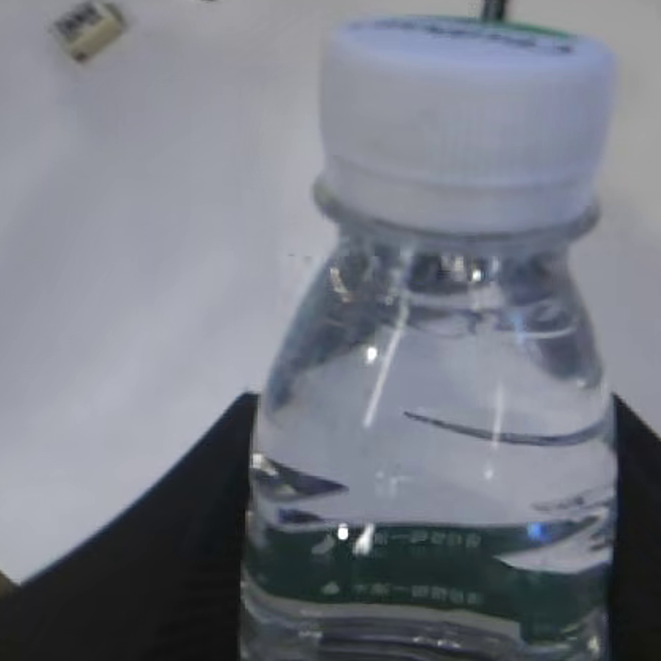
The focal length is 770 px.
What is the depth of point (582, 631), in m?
0.092
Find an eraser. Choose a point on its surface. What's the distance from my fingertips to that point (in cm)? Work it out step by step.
Where the fingertips would meet: at (421, 413), depth ~ 12.1 cm
Eraser: at (94, 24), depth ~ 41.3 cm
Forward = object depth - fingertip depth = 41.3 - 12.1 = 29.2 cm
Right of the fingertips ~ -17.5 cm
Down from the fingertips ~ -14.5 cm
Total distance = sqrt(forward**2 + right**2 + down**2) = sqrt(29.2**2 + (-17.5)**2 + (-14.5)**2) = 37.0 cm
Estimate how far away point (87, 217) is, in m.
0.398
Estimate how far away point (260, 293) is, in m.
0.374
